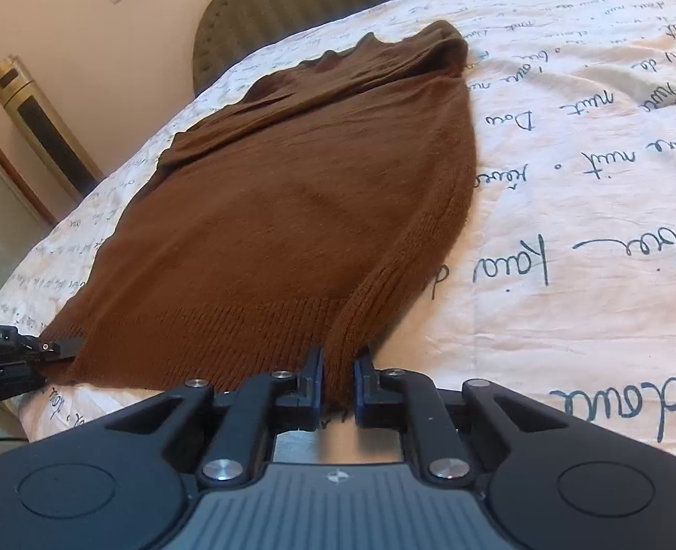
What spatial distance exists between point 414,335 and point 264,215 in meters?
0.15

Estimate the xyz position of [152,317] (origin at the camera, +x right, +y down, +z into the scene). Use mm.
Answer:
(-124, 29, 236)

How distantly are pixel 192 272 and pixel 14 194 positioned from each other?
135.0cm

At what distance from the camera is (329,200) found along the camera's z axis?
0.24 meters

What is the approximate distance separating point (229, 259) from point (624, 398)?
0.22m

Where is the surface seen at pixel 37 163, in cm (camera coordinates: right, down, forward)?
(-109.3, -39.6, 104.1)

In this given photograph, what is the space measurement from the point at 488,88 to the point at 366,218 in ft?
0.53

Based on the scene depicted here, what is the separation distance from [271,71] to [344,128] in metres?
0.42

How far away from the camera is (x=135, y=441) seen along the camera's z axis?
0.06m

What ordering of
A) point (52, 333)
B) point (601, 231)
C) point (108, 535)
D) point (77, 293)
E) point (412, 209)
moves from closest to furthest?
point (108, 535), point (601, 231), point (412, 209), point (52, 333), point (77, 293)

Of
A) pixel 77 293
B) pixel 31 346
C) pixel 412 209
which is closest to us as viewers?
pixel 412 209

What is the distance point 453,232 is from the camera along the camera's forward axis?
17.9 centimetres

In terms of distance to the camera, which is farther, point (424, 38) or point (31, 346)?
point (424, 38)

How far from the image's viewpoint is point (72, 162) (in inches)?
36.42

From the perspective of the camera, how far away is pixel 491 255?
164 millimetres

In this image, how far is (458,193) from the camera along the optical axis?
193mm

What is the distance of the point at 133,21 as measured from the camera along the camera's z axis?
932 mm

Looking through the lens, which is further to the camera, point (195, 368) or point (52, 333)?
point (52, 333)

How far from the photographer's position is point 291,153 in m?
0.32

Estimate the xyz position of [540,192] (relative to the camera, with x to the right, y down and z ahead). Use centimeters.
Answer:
(10.3, -4.2, 17.4)

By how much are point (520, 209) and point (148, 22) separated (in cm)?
132.4

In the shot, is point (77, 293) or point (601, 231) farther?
point (77, 293)

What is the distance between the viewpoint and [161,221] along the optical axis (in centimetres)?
34.5
